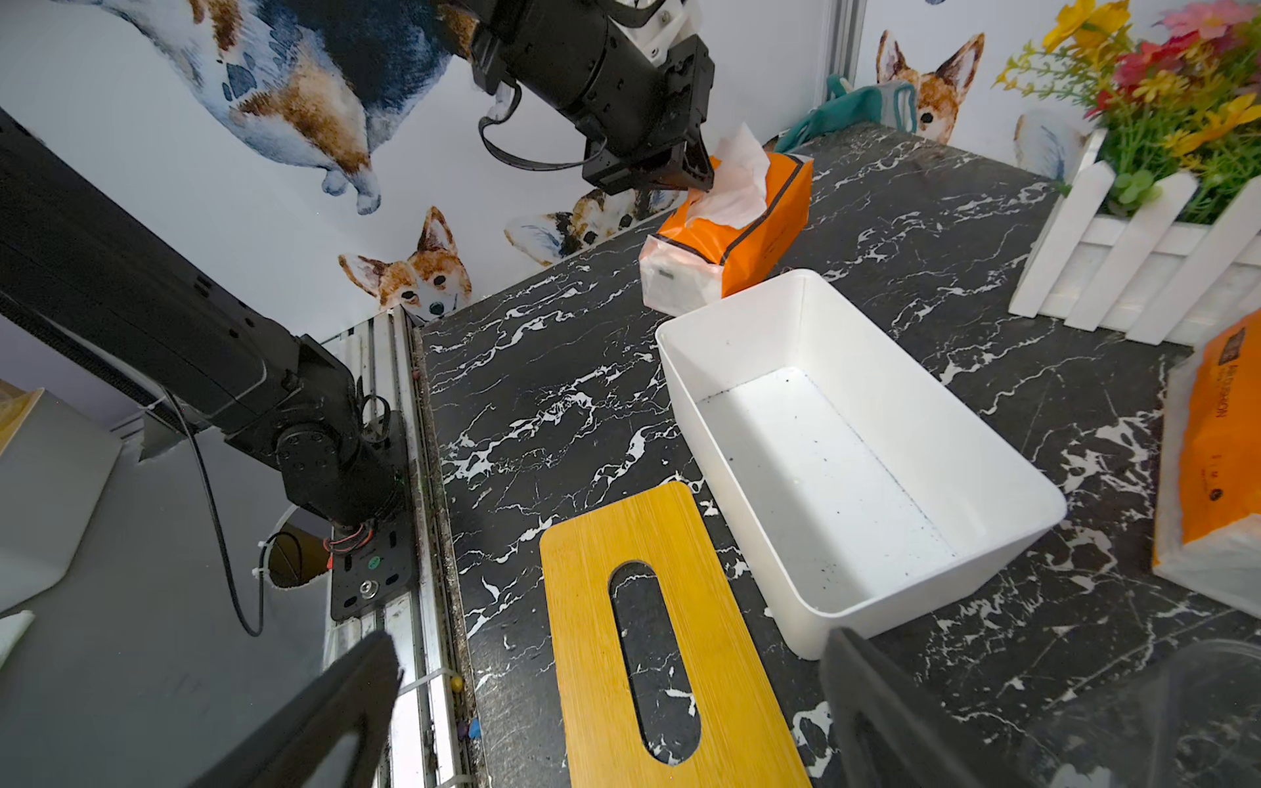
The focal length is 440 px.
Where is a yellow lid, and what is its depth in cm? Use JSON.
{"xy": [586, 615], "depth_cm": 30.6}
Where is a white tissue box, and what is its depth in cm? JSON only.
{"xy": [921, 408], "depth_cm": 26.8}
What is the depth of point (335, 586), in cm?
35.8
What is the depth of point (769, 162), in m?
0.37
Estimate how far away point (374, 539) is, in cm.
37.7
